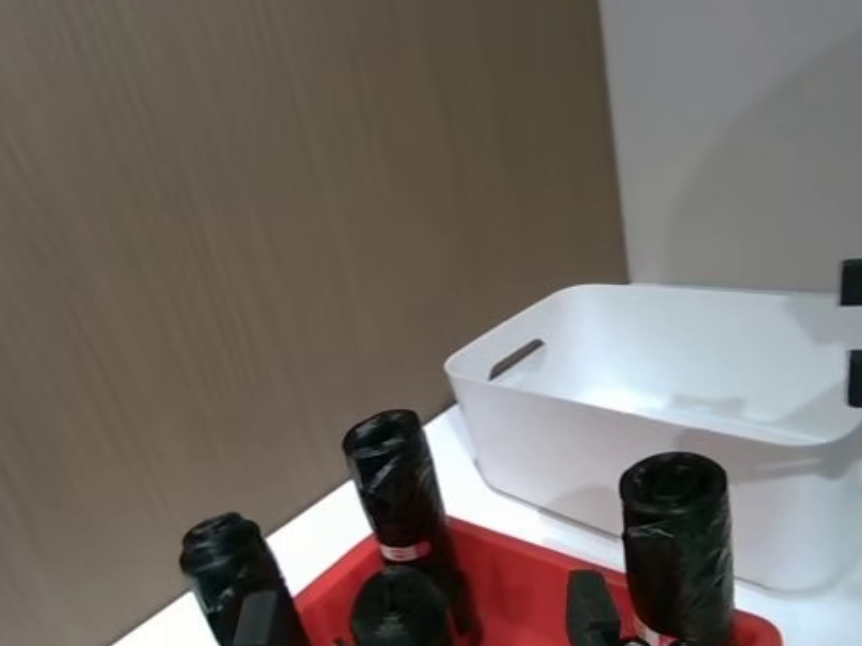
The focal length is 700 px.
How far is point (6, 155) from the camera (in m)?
0.440
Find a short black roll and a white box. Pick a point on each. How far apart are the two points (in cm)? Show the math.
Short black roll: at (674, 492), depth ≈ 27.9 cm
White box: at (599, 379), depth ≈ 67.3 cm
Difference across the image ≈ 9.5 cm
Depth difference = 67.3 − 27.9 = 39.4 cm
Distance = √(difference across the image² + depth difference²) = √(9.5² + 39.4²) = 40.5 cm
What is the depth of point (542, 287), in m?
0.826
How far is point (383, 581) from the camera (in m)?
0.266
